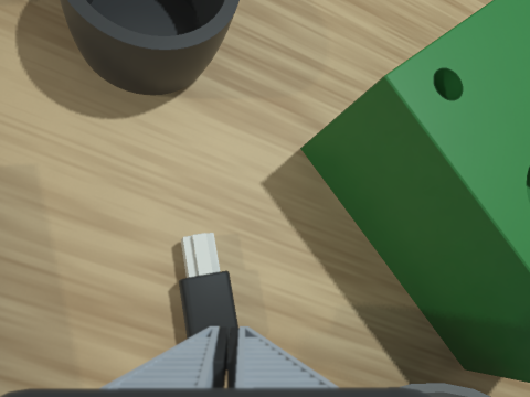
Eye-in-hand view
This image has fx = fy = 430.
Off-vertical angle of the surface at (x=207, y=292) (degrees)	90 degrees
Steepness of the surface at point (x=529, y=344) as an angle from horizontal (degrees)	90 degrees
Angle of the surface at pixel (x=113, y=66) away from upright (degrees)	4 degrees
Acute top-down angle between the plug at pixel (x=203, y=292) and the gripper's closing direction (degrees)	79 degrees
